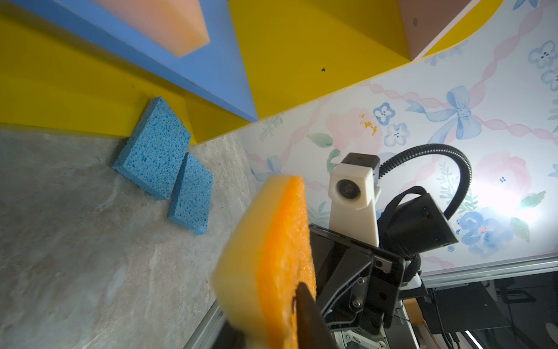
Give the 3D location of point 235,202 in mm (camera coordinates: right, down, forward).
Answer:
(-113, 68, 510)

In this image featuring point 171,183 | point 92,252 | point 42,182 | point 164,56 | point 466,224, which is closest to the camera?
point 164,56

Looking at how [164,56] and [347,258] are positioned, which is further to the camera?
[347,258]

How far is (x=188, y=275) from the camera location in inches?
11.61

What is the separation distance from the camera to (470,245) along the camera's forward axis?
0.631 meters

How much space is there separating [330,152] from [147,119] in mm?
546

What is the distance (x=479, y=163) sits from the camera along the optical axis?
0.594 m

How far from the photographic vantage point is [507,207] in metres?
0.595

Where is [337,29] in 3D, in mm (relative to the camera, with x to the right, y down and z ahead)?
(92, -212, 319)

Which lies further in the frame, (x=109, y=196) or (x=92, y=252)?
(x=109, y=196)

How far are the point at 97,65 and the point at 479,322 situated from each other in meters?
1.158

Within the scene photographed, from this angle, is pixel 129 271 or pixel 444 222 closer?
pixel 444 222

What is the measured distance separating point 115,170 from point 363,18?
398 millimetres

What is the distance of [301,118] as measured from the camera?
68.5cm

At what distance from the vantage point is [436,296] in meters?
0.743

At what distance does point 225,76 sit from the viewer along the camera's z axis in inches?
10.00

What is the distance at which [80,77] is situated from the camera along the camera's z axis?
0.209m

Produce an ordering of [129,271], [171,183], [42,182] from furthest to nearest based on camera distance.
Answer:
[171,183]
[129,271]
[42,182]

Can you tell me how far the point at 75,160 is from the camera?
0.637 feet

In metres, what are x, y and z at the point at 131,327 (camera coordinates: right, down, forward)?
(-0.157, 0.151, 0.201)

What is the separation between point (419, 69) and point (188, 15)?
2.257 feet

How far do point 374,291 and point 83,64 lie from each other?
1.229 feet

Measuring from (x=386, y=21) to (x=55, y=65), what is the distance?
41.2 cm
